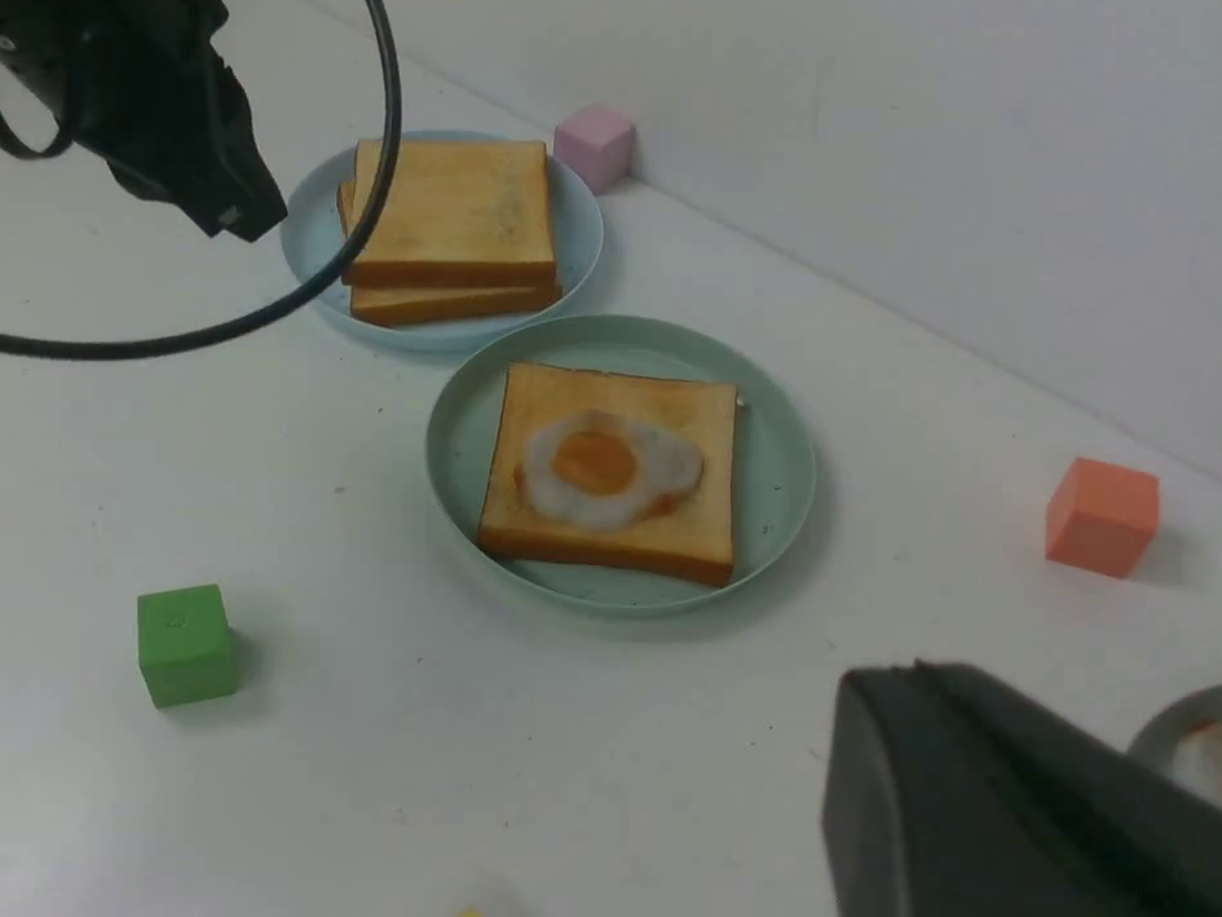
<question>If this scene were split into depth-ordered layers for compositing, would the layer for the green cube at (184, 640) sit below the layer for the pink cube at (598, 132)?</question>
<answer>No</answer>
<question>If a laser pointer held at the green cube at (184, 640) put its dot on the pink cube at (598, 132), in which direction across the image was it shining, left or right?</question>
<answer>Right</answer>
